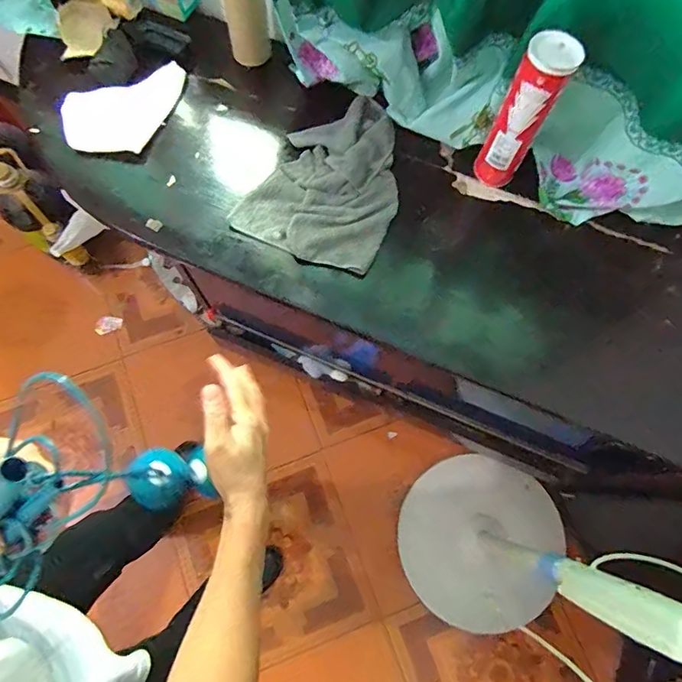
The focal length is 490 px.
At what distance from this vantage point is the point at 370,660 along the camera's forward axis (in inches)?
44.14

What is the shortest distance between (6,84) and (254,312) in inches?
42.87

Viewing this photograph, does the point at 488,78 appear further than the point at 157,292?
No

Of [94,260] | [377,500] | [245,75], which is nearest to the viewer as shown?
[245,75]

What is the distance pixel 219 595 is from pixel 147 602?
986mm

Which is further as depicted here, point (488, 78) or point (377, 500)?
point (377, 500)

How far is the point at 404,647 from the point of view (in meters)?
1.14

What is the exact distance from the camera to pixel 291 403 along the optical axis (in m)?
1.29

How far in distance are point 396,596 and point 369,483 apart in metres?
0.27

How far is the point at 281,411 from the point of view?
1.28m

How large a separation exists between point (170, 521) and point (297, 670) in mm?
451

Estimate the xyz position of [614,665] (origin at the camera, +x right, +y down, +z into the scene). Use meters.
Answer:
(0.593, 0.704, 1.063)

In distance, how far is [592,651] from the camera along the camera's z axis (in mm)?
1065

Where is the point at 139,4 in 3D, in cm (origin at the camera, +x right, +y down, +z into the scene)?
(-36.8, -61.4, 89.5)

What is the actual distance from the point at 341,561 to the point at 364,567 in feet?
0.19

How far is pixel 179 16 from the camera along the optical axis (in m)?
0.89

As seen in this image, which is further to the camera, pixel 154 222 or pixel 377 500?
pixel 377 500

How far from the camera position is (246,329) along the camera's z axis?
120.4cm

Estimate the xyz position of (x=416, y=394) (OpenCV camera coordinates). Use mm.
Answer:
(172, 123, 1119)

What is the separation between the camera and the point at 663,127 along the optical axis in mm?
657

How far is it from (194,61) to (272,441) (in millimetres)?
861

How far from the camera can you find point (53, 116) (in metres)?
0.81

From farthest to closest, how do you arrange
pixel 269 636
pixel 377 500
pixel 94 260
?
pixel 94 260
pixel 377 500
pixel 269 636
